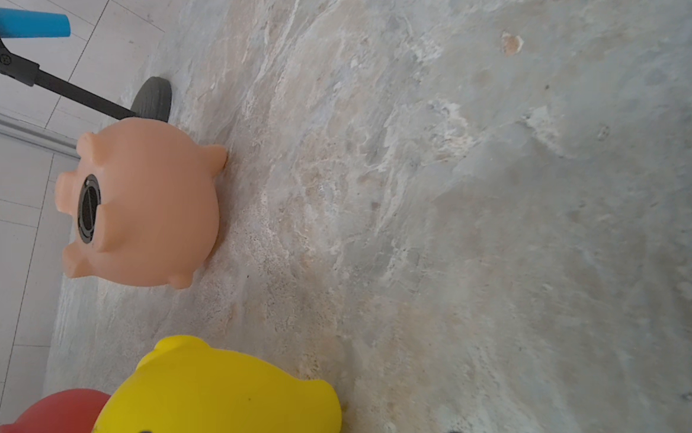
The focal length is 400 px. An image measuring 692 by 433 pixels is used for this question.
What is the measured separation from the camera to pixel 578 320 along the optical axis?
14.2 cm

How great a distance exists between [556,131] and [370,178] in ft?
0.287

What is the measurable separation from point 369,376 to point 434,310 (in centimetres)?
4.5

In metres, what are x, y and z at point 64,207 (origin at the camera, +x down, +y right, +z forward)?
(-0.006, -0.210, 0.272)

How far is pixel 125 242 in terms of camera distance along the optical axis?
0.236 metres

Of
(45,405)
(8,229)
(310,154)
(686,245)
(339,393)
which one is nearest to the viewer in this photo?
(686,245)

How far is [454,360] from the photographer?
0.166 m

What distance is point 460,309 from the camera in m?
0.169

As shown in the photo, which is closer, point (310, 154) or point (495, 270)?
point (495, 270)

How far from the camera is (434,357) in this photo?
6.74 inches

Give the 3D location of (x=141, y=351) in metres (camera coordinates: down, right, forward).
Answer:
(0.123, -0.202, 0.367)

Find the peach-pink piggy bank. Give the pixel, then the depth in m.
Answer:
[151,207], 0.245 m

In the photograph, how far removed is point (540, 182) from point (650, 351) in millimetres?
60

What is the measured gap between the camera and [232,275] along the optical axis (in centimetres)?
28.8

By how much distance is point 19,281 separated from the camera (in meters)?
0.696

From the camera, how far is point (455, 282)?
0.173 metres

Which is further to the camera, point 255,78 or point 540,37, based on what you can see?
point 255,78

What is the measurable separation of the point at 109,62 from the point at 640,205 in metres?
0.714
